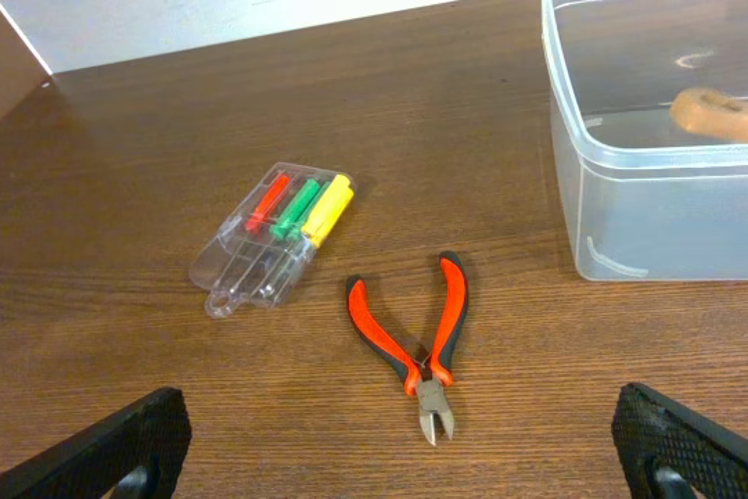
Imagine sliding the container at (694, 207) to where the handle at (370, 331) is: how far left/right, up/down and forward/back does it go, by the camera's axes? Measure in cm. 13.8 centimetres to the left, 6.2 centimetres down, 6.0 centimetres forward
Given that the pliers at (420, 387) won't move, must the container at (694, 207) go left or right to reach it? left
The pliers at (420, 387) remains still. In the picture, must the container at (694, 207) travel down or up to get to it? down
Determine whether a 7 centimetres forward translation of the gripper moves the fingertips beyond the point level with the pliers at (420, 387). no
